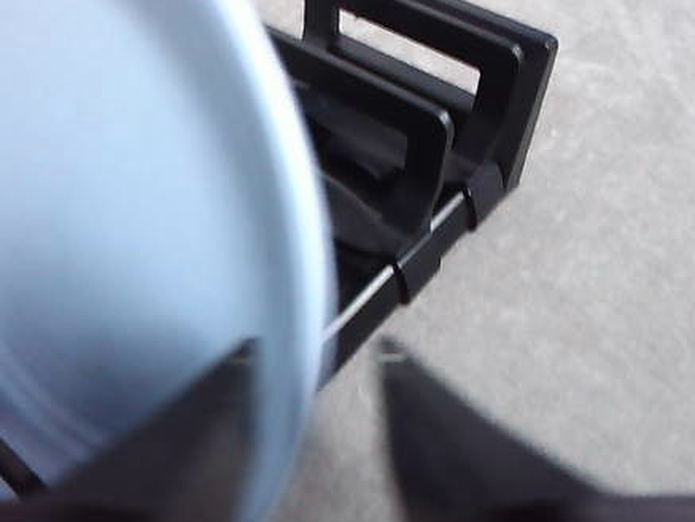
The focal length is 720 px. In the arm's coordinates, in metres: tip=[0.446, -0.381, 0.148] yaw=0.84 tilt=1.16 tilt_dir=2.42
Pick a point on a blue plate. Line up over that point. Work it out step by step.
Blue plate: at (51, 166)
Spot straight below the gripper: (318, 387)
Gap right in the picture: about -0.069 m
Gap up in the picture: about 0.066 m
Picture right, in the arm's axes = (cos(yaw), sin(yaw)) = (cos(0.84), sin(0.84)) = (0.667, 0.745)
Picture up, in the arm's axes = (-sin(yaw), cos(yaw)) = (-0.745, 0.667)
Move = gap right * picture right + gap up * picture up = -0.069 * (0.667, 0.745) + 0.066 * (-0.745, 0.667) = (-0.095, -0.007) m
Goal = tip + move = (0.446, -0.381) + (-0.095, -0.007) = (0.351, -0.388) m
Length of the move = sqrt((-0.095)^2 + (-0.007)^2) = 0.095 m
Lined up before the move (within 0.02 m)? 0.095 >= 0.02, so no
